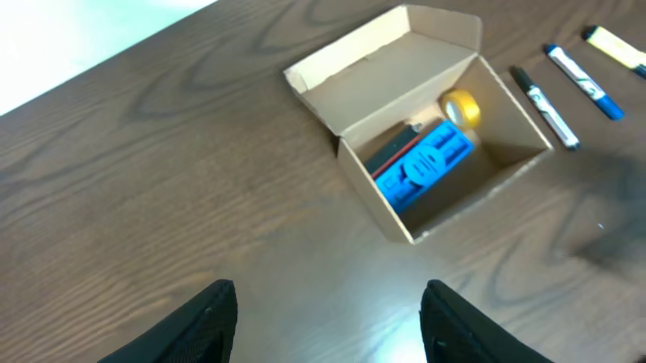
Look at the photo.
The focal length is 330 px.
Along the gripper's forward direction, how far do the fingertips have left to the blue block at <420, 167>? About 31.9cm along the axis.
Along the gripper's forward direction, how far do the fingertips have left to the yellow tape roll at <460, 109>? About 35.3cm along the axis.
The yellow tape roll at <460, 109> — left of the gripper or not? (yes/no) no
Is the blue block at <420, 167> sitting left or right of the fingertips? Right, no doubt.
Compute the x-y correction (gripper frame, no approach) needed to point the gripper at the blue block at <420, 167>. Move 12.2cm to the right and 9.7cm down.
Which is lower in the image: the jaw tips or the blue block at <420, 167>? The jaw tips are lower in the image.
